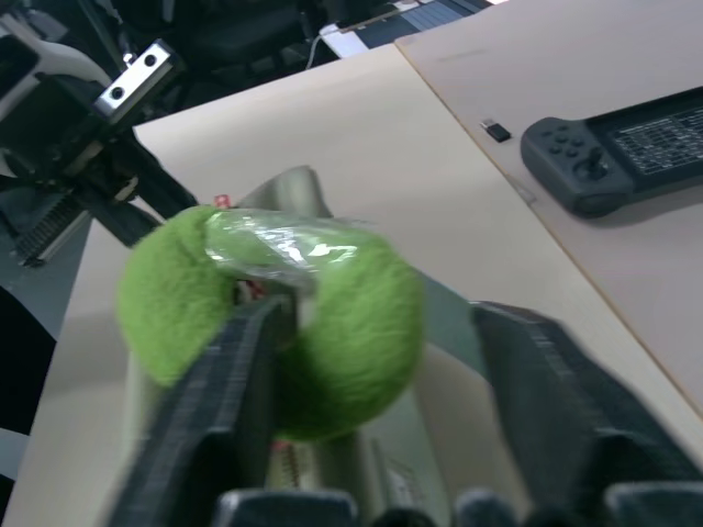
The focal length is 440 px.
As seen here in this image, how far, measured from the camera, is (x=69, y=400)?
0.301m

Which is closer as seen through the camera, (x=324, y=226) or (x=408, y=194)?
(x=324, y=226)

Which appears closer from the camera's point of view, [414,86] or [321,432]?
[321,432]

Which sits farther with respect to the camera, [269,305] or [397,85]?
[397,85]

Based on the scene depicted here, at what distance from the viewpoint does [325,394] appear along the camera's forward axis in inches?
3.30

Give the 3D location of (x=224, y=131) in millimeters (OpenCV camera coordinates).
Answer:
(-144, -157, 511)

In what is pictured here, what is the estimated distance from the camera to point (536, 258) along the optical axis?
0.298 meters

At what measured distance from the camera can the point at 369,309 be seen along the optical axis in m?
0.085

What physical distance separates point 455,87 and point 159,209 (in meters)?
0.357

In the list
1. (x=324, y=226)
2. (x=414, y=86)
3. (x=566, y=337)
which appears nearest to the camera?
(x=566, y=337)

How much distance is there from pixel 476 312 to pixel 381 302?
2.7 cm

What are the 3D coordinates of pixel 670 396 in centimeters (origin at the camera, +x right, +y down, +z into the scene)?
(16.6, 6.8, 22.1)

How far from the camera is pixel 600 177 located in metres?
0.289

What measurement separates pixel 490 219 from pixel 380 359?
0.274 metres

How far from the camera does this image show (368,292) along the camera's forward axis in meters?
0.086

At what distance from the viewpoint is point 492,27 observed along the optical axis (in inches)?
21.35

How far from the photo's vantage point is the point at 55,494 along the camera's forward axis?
258 millimetres

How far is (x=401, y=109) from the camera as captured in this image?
0.461 metres

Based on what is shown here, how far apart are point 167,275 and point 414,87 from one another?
44.9 cm

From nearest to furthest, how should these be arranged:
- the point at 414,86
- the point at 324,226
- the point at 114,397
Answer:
the point at 324,226
the point at 114,397
the point at 414,86

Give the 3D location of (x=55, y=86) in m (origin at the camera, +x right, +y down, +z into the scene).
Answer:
(-0.124, -0.076, 0.183)

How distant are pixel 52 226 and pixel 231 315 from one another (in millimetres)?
173

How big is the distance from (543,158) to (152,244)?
0.292 meters
